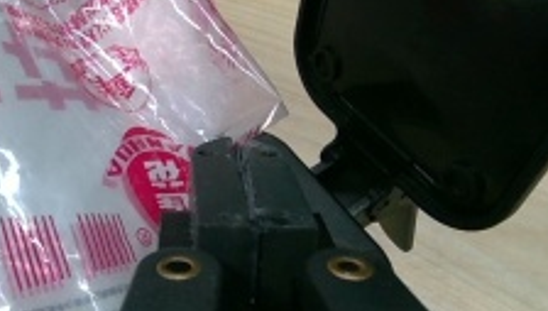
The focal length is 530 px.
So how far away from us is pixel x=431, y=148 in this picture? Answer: The z-distance from the camera to pixel x=431, y=148 is 5.1 inches.
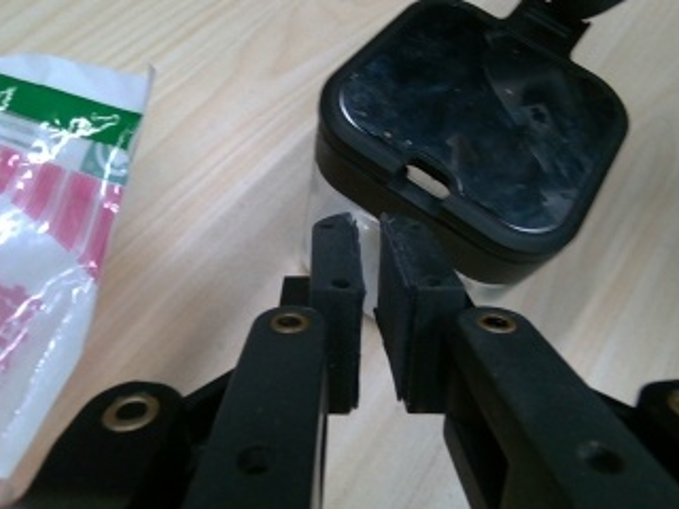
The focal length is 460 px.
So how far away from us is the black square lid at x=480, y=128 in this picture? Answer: The z-distance from the camera to the black square lid at x=480, y=128 is 4.7 inches.
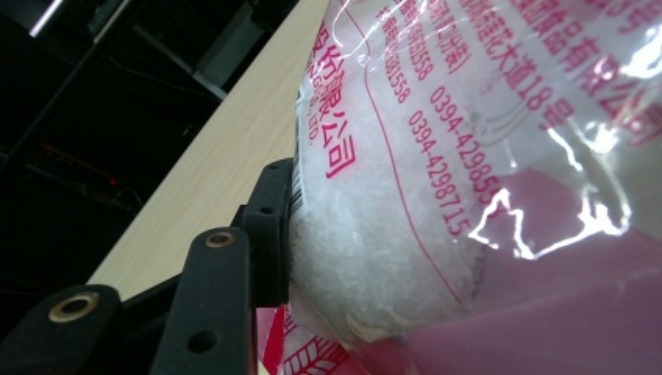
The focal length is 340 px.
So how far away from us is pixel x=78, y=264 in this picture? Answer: The z-distance from the camera to pixel x=78, y=264 is 53.7 inches.
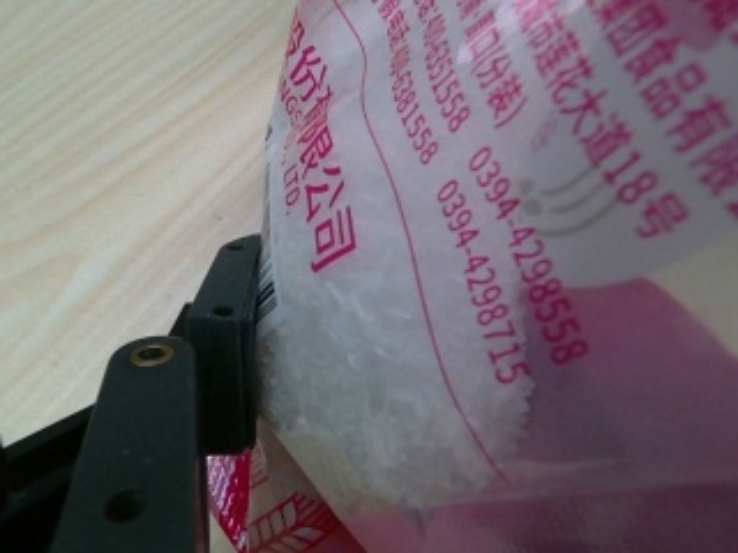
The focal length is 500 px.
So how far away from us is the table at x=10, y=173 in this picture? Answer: The z-distance from the camera to the table at x=10, y=173 is 6.2 inches.
